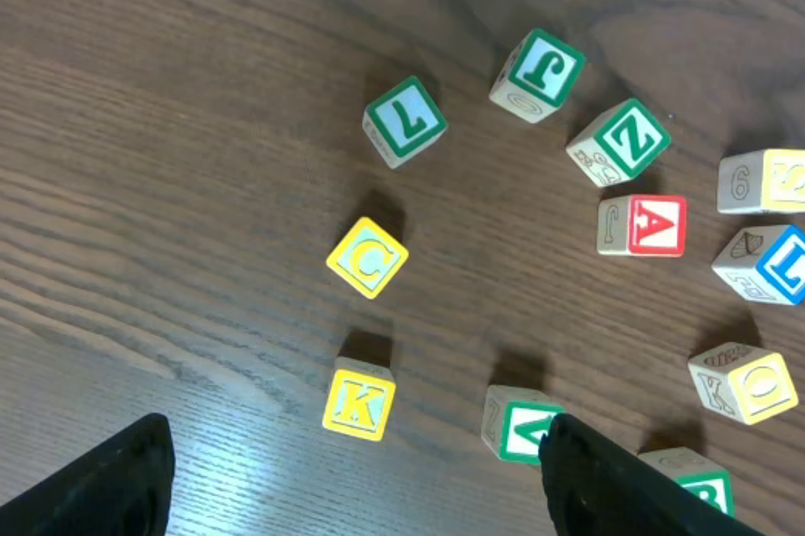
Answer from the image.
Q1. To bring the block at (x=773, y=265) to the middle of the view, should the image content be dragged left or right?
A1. left

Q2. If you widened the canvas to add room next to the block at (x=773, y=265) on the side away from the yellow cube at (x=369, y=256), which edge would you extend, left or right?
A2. right

